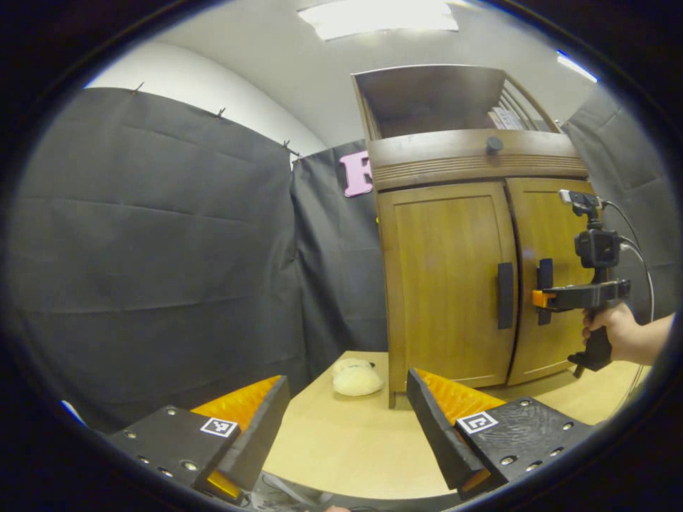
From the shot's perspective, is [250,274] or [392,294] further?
[250,274]

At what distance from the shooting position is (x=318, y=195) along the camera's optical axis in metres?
1.469

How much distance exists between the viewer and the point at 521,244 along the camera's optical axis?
1.179 feet

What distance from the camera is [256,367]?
89.8 centimetres

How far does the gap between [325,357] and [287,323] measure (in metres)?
0.358

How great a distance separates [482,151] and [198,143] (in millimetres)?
1134

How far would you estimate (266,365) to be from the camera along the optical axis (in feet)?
3.133

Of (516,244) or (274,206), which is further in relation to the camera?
(274,206)

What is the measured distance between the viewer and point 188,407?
0.535 m

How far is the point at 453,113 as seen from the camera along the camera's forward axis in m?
0.751

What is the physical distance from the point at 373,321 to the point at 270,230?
83.3cm

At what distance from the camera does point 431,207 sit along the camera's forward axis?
0.435 metres

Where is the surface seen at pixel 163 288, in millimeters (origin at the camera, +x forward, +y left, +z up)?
(621, 633, -128)

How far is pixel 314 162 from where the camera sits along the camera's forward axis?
5.090ft

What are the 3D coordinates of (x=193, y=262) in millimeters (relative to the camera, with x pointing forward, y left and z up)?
(754, 579, -27)

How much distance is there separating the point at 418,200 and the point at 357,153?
1230 millimetres

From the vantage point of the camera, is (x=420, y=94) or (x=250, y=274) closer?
(x=420, y=94)

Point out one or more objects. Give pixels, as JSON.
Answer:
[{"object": "tabletop", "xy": [346, 448]}]
